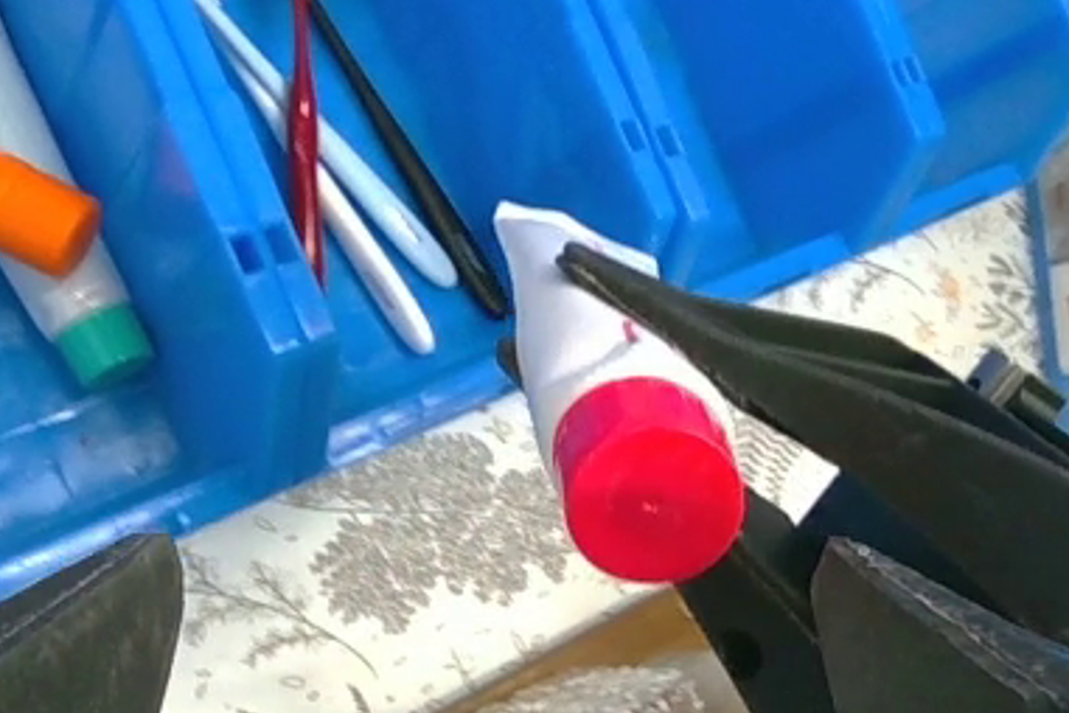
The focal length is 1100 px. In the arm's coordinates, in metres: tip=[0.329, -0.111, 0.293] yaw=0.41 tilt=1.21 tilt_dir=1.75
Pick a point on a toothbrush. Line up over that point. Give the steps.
Toothbrush: pixel (357, 181)
Spot straight below the gripper: (89, 659)
Error right in the picture: about 0.079 m
Error up in the picture: about 0.189 m
Picture right, in the arm's axes = (cos(yaw), sin(yaw)) = (cos(0.41), sin(0.41)) = (0.917, 0.399)
Picture up, in the arm's axes = (-sin(yaw), cos(yaw)) = (-0.399, 0.917)
Move = error right * picture right + error up * picture up = 0.079 * (0.917, 0.399) + 0.189 * (-0.399, 0.917) = (-0.003, 0.205) m
Target = tip + move = (0.329, -0.111) + (-0.003, 0.205) = (0.326, 0.094) m
Distance to move = sqrt((-0.003)^2 + 0.205^2) = 0.205 m
Lined up before moving (within 0.02 m)? 0.205 >= 0.02, so no
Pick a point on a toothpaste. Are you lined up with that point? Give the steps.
Toothpaste: pixel (632, 428)
Spot straight below the gripper: (89, 659)
Error right in the picture: about 0.016 m
Error up in the picture: about 0.019 m
Picture right, in the arm's axes = (cos(yaw), sin(yaw)) = (cos(0.41), sin(0.41)) = (0.917, 0.399)
Picture up, in the arm's axes = (-sin(yaw), cos(yaw)) = (-0.399, 0.917)
Move = error right * picture right + error up * picture up = 0.016 * (0.917, 0.399) + 0.019 * (-0.399, 0.917) = (0.007, 0.024) m
Target = tip + move = (0.329, -0.111) + (0.007, 0.024) = (0.336, -0.087) m
Distance to move = sqrt(0.007^2 + 0.024^2) = 0.025 m
Lined up (within 0.02 m)? 0.025 >= 0.02, so no
